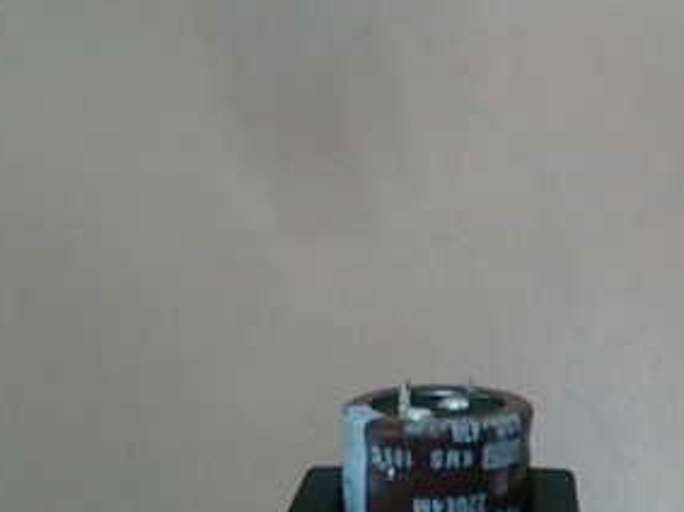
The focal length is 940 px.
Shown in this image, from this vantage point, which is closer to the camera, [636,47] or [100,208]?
[636,47]

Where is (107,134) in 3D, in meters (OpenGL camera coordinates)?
(-0.064, 0.035, -0.275)

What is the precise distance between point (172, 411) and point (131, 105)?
90 mm

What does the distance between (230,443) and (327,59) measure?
117 mm

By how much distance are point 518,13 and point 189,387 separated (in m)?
0.14

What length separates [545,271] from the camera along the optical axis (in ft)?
0.90

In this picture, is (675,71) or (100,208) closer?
(675,71)

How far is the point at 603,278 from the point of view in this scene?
0.891 feet

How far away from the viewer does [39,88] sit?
0.897ft

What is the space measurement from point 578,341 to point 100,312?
13.9cm

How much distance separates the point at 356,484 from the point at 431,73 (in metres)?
0.15

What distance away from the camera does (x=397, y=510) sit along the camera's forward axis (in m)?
0.14

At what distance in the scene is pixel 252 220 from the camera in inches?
10.87

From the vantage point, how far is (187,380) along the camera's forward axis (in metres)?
0.29

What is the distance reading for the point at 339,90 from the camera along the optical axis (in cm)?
26.7

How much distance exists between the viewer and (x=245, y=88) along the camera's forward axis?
26.9 centimetres

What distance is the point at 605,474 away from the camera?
0.28 metres

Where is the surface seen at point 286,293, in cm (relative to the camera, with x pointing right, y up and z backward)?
(-1.5, -1.1, -27.9)

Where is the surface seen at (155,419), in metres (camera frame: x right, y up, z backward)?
(-0.053, -0.047, -0.289)

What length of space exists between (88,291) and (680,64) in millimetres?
183
